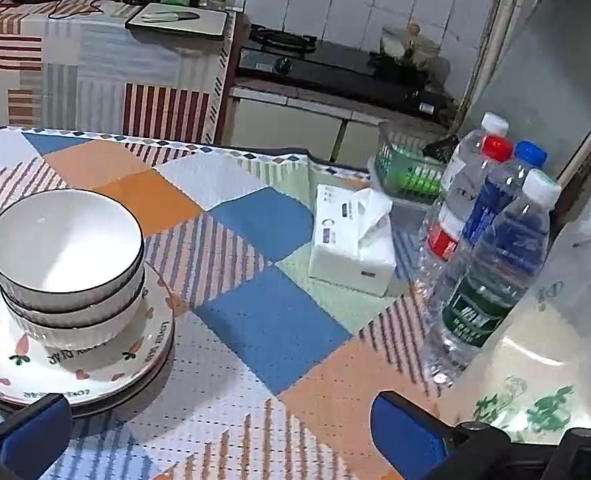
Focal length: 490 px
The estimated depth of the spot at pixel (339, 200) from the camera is 615 mm.
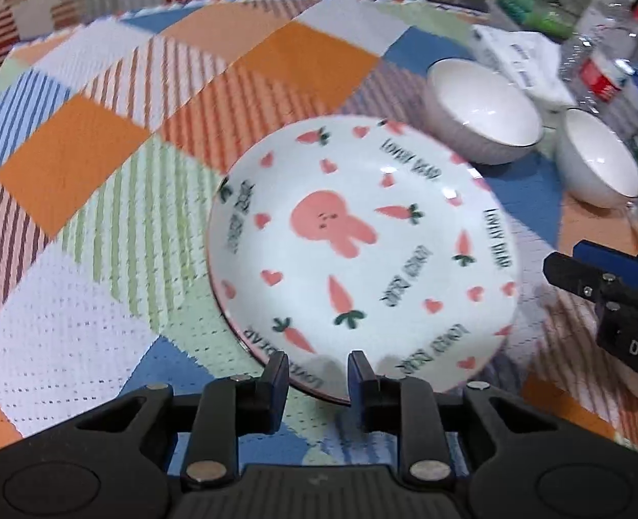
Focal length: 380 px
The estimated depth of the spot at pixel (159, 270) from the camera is 245 mm.
